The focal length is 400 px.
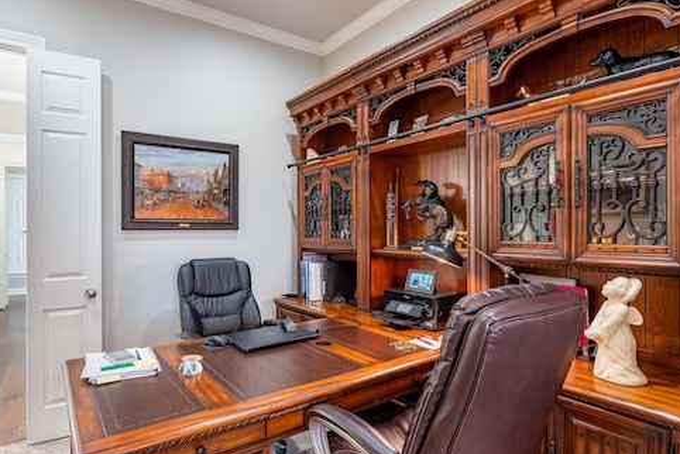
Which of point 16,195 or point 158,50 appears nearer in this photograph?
point 158,50

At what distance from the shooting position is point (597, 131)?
1780 millimetres

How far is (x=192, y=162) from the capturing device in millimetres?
3123

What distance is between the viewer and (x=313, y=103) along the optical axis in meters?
3.30

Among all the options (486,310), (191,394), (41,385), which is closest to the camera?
(486,310)

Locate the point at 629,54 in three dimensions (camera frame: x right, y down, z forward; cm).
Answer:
(135, -81, 202)

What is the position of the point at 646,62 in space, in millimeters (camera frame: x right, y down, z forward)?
(1234, -666, 1755)

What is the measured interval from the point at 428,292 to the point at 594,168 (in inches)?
41.6

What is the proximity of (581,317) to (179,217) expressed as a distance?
8.87ft

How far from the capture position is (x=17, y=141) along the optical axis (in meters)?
4.63

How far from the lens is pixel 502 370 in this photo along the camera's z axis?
1014 mm

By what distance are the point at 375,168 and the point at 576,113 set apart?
1.32 m

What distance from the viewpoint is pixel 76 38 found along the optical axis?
104 inches

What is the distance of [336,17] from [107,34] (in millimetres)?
1803

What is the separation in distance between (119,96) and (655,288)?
3.37 meters

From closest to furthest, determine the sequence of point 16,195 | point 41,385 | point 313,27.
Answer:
point 41,385 < point 313,27 < point 16,195

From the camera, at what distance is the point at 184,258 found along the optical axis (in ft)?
10.1

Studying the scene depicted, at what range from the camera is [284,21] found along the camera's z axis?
3424 mm

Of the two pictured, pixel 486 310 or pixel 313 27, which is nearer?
pixel 486 310

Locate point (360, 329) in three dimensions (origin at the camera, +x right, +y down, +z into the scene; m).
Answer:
(0.11, 0.59, 2.33)

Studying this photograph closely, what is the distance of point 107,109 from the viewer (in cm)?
275

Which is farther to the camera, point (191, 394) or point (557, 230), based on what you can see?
point (557, 230)

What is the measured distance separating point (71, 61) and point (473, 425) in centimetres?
300
